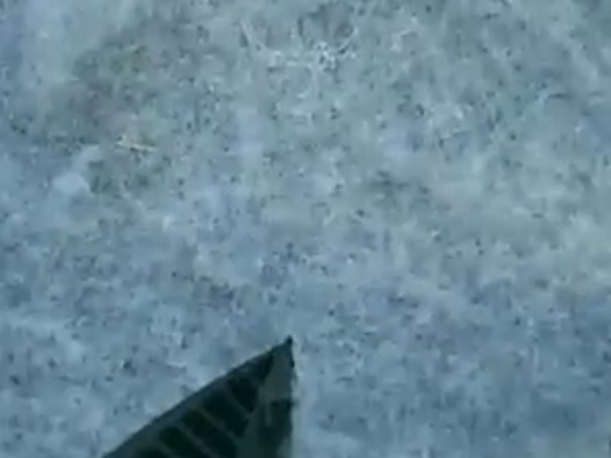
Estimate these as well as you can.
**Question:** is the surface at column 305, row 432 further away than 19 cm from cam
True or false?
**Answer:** False.

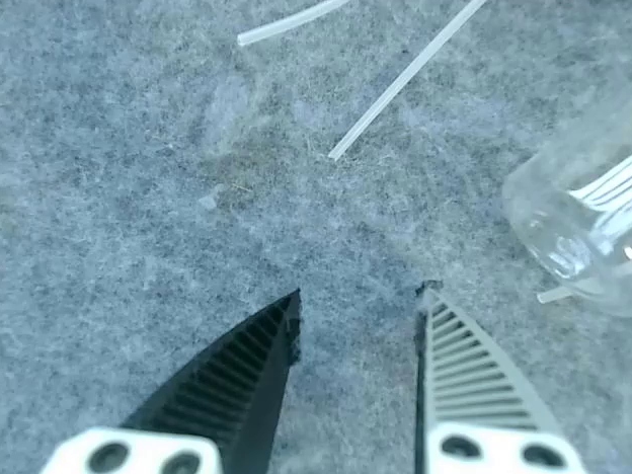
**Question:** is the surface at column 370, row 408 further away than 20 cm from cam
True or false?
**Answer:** False.

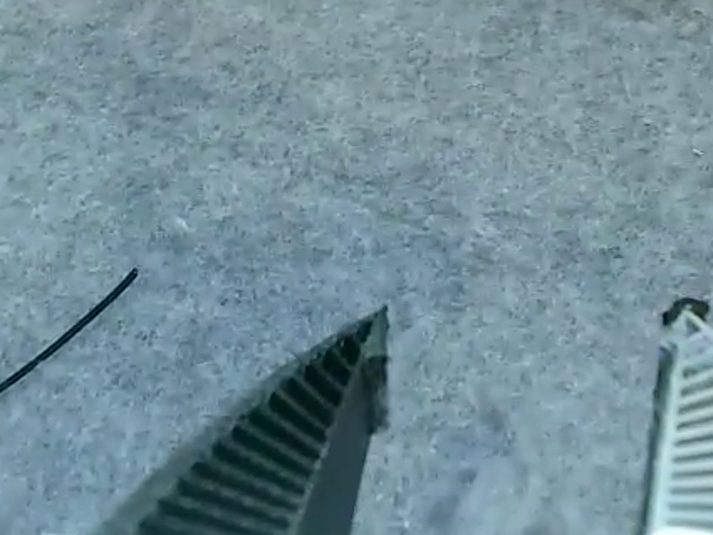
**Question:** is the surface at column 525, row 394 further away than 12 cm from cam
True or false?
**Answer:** True.

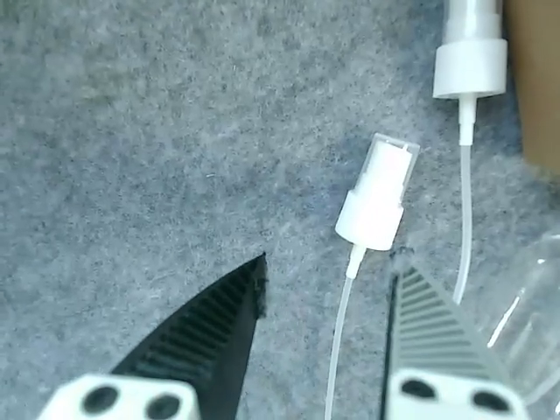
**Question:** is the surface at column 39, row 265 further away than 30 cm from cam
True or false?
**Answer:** False.

